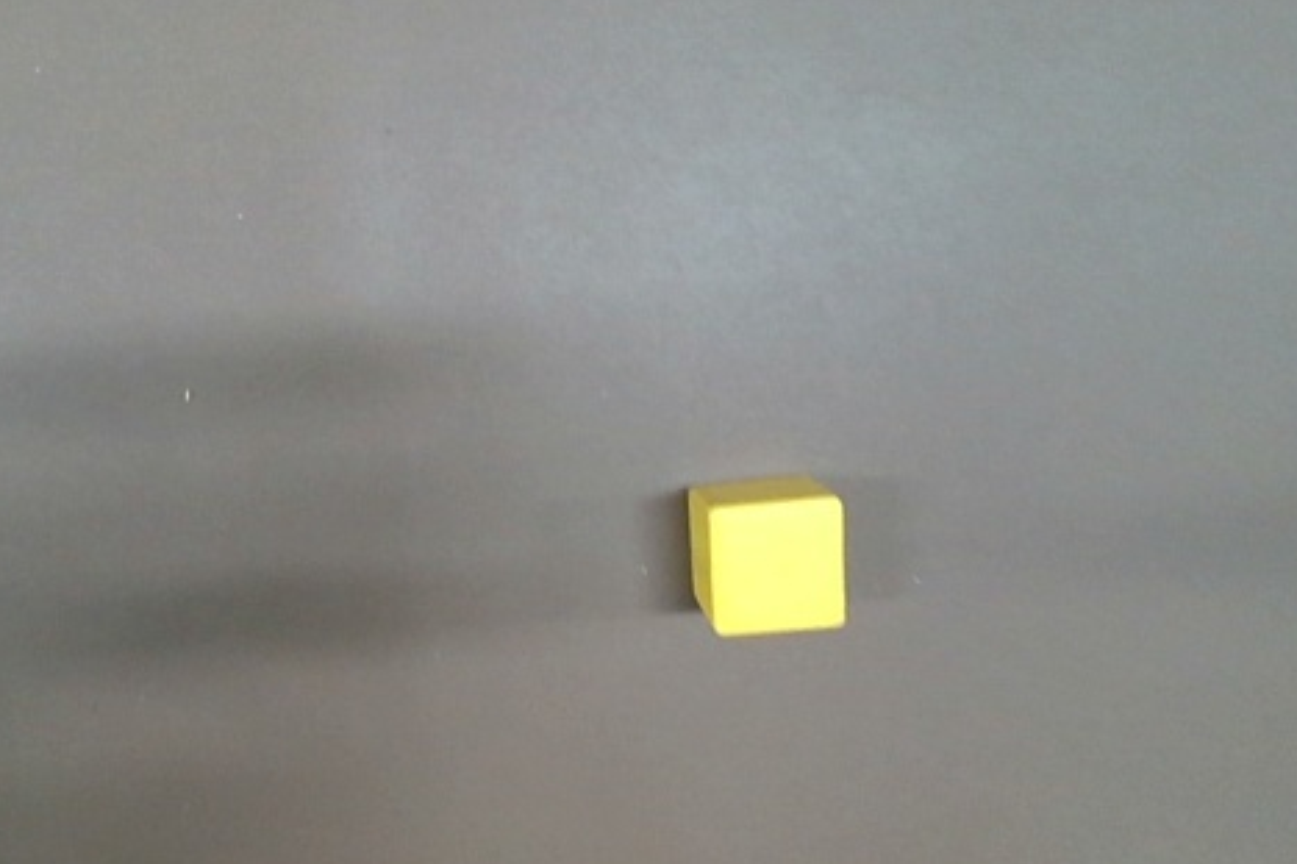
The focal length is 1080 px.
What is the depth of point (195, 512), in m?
0.445
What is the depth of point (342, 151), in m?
0.414
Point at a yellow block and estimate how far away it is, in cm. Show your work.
Pixel: (767, 537)
Edges: (764, 479), (773, 631)
Span in the image = √((773 - 764)² + (631 - 479)²) = 152 px
Real span ≈ 6.0 cm
Depth = focal length × real span / span in the image = 1080 × 6.0 / 152 = 42.6 cm
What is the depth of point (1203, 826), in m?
0.467
